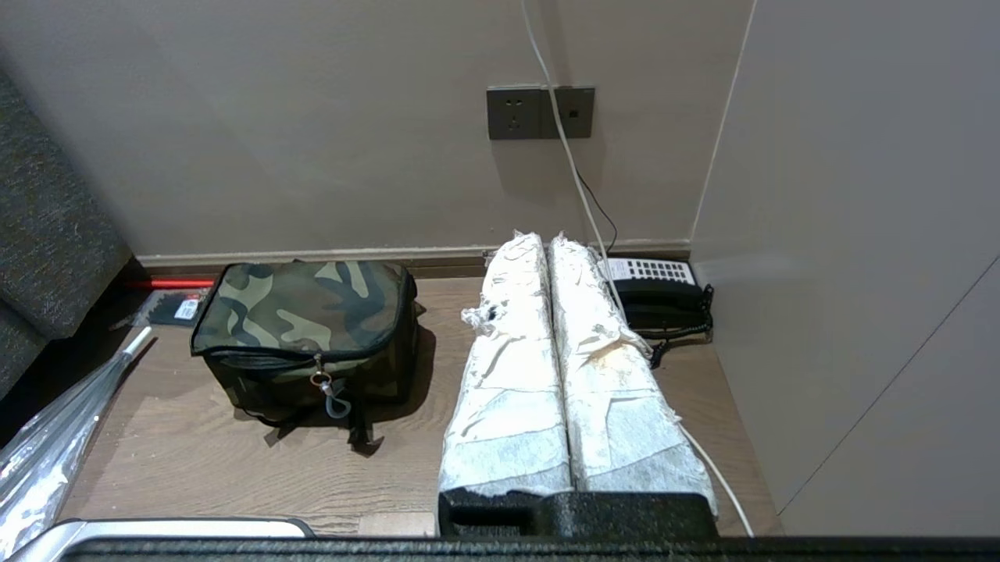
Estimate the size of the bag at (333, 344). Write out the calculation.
Real size ≈ 35.7 cm
Edges: (198, 307), (417, 367)
Size in the image = sqrt((417 - 198)^2 + (367 - 307)^2) = 227 px
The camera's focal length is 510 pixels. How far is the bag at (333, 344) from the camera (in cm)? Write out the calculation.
Depth = focal length * real size / size in the image = 510 * 35.7 / 227 = 80.2 cm
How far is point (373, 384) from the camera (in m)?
0.798
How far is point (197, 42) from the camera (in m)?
0.752
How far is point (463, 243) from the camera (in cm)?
103.2
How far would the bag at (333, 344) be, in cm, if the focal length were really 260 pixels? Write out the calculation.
Depth = focal length * real size / size in the image = 260 * 35.7 / 227 = 40.9 cm
